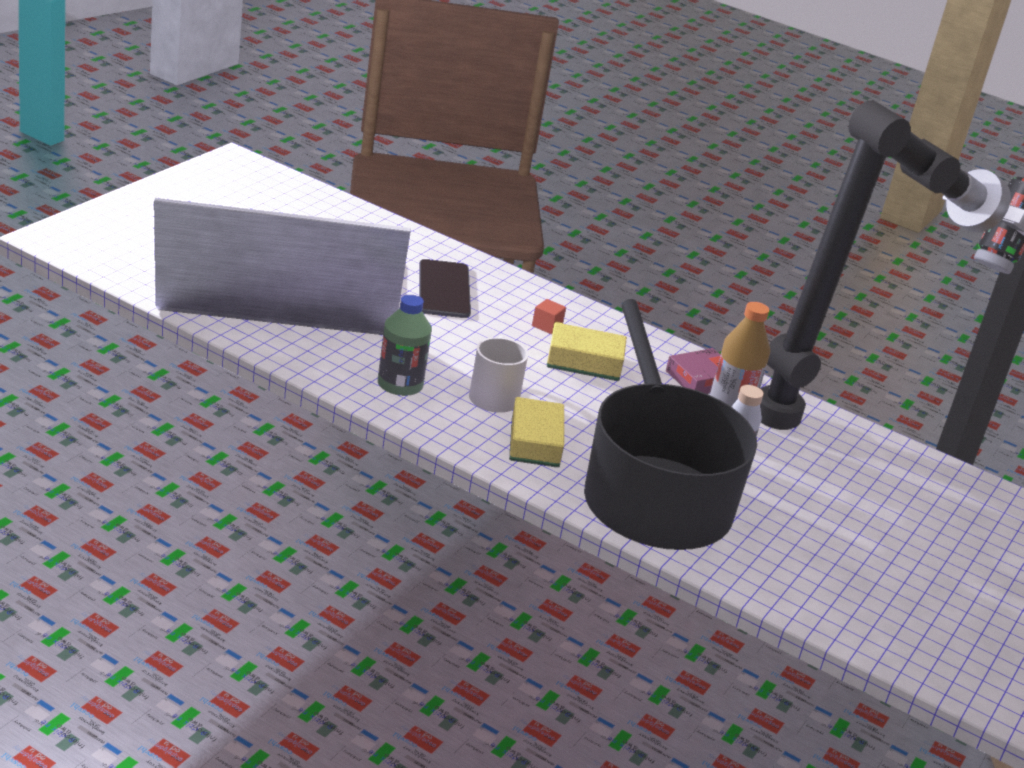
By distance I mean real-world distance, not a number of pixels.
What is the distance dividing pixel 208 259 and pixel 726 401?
0.724 meters

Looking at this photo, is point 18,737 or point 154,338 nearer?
point 18,737

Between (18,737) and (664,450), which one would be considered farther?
(18,737)

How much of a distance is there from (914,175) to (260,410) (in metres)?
1.913

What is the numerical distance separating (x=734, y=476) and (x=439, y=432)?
403mm

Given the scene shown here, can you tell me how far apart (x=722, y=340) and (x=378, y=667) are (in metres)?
1.637

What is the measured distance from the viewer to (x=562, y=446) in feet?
6.707

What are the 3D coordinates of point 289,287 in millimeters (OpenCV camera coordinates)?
(-306, -133, 2197)

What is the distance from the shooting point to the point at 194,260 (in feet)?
7.077

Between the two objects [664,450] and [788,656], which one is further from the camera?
[788,656]

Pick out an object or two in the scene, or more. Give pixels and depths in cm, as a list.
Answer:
- laptop (277,266): 216.5 cm
- box (694,369): 227.4 cm

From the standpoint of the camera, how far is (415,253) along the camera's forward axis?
2496mm

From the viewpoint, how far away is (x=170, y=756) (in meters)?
2.732

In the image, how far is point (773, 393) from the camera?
2.215m

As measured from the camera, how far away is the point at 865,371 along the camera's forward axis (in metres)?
4.240

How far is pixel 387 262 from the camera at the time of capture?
215.6 cm

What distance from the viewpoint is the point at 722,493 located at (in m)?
1.924

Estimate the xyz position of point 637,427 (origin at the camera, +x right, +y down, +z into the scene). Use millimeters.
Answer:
(163, 57, 2081)
